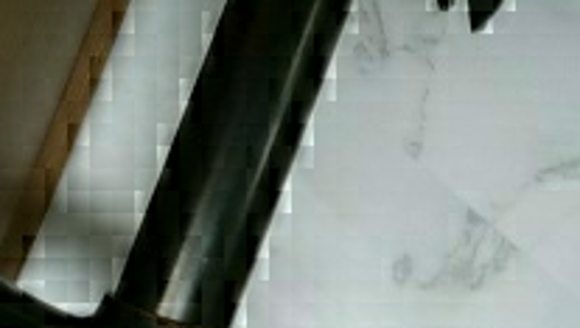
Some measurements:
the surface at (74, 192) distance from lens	23 centimetres.
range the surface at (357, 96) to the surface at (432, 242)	4 centimetres.
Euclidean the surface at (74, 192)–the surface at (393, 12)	10 centimetres.
